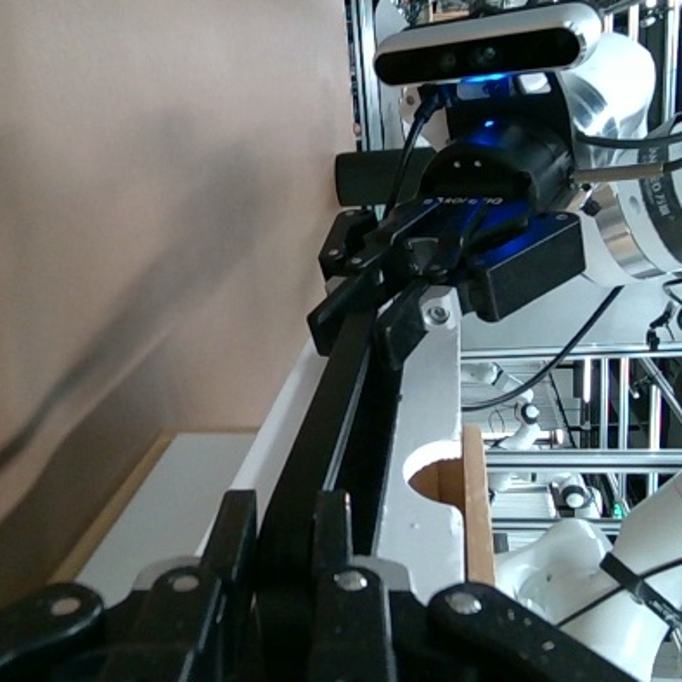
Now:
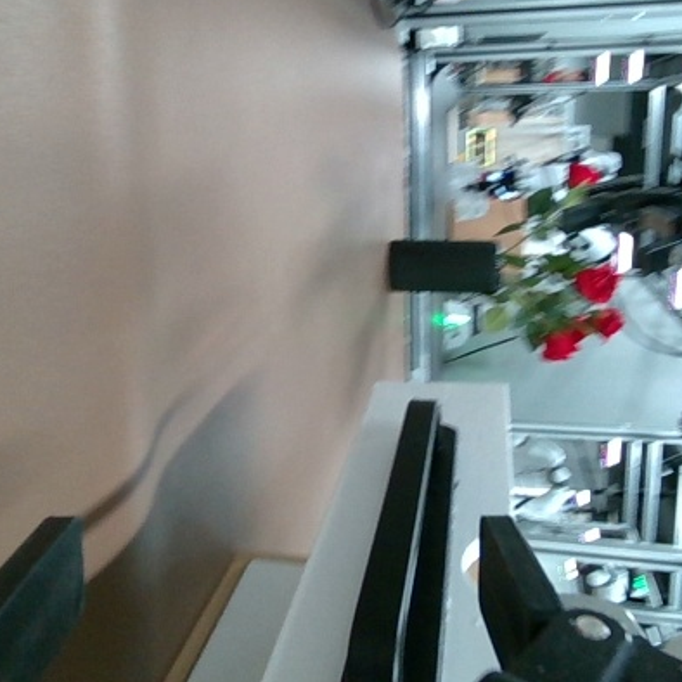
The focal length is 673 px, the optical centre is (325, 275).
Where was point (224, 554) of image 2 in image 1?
[146, 426]
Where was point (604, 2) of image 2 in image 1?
out of view
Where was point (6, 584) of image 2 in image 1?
on the gripper
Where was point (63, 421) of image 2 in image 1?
out of view
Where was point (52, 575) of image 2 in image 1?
on the gripper
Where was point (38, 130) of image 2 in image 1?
out of view
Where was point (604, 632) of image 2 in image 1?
on the gripper
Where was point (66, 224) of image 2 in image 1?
out of view
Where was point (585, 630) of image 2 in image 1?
on the gripper
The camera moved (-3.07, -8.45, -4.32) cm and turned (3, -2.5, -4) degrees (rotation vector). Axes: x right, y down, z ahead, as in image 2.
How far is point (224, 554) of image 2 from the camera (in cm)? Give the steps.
Match in image 1: (146, 426)
Lens distortion: small
Without the rotation = (146, 426) rotated by (-3, 2.5, 4) degrees = (164, 450)
Disparity in y = 450 - 554 = -104 px
Pixels from centre = 450 - 275 = 175 px
Depth = (focal length * move down - pixels from centre * move ahead) / disparity = (673 * (-8.45) - 175 * (-4.32)) / (-104) = (-5686.85 - (-756)) / (-104) = -4930.85 / (-104) = 47.4 cm
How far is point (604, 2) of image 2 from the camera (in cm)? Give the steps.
Match in image 1: out of view, so can't triangulate
Depth by eye ~ 125.6 cm
